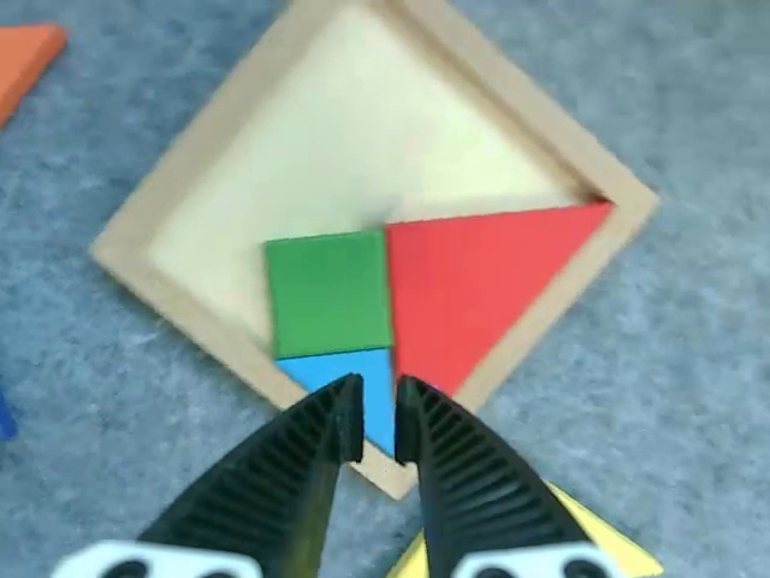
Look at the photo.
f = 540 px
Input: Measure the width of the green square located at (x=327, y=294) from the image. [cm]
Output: Probably around 3.4 centimeters.
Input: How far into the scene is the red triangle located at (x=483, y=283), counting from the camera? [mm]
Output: Looks like 160 millimeters.
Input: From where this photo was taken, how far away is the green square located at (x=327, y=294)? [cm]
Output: Approximately 15.8 centimeters.
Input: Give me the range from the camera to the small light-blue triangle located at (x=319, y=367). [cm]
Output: That's 16.1 centimeters.
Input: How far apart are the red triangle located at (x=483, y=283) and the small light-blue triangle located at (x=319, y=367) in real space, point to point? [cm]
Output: It's about 5.5 centimeters.
